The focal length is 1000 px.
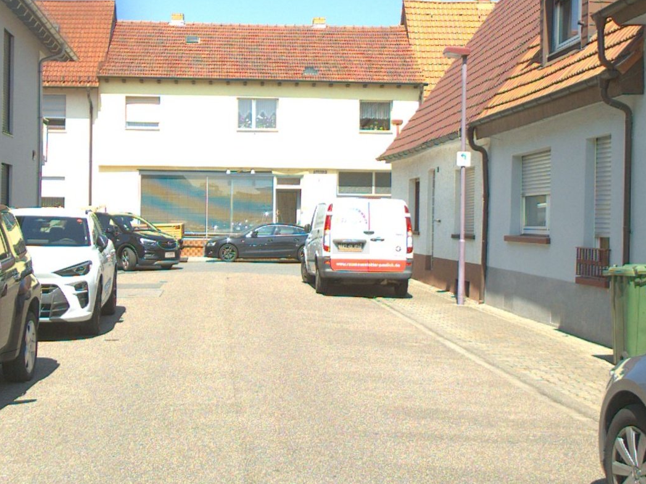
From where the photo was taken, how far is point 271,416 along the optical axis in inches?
298

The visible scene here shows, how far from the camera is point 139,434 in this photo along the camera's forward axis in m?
7.00

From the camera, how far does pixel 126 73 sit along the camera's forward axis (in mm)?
37634

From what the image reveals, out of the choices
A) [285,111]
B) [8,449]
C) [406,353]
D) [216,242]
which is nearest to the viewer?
[8,449]

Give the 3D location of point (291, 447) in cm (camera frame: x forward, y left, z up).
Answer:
(681, 22, -133)

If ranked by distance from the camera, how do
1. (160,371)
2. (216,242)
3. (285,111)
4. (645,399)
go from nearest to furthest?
(645,399), (160,371), (216,242), (285,111)

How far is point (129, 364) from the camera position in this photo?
10354 mm

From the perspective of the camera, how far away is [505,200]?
17907 millimetres

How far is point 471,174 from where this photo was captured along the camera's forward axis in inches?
820

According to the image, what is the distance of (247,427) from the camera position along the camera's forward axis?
285 inches

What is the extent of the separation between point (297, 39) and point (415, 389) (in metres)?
33.5

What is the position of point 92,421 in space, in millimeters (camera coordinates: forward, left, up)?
(7398, 1725, -1285)

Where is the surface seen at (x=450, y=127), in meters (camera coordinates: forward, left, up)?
(21.17, -2.68, 2.31)

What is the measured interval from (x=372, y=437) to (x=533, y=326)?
8.21 meters

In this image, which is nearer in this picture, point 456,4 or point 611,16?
point 611,16

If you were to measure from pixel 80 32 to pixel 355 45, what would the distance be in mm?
11282

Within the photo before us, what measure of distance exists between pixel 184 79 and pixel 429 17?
1142cm

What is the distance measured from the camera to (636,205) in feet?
40.3

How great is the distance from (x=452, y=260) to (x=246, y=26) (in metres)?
23.5

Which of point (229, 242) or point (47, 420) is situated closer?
point (47, 420)

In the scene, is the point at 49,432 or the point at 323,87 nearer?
the point at 49,432

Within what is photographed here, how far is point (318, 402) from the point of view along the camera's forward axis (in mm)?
8294

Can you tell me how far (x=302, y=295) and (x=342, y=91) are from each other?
20182mm
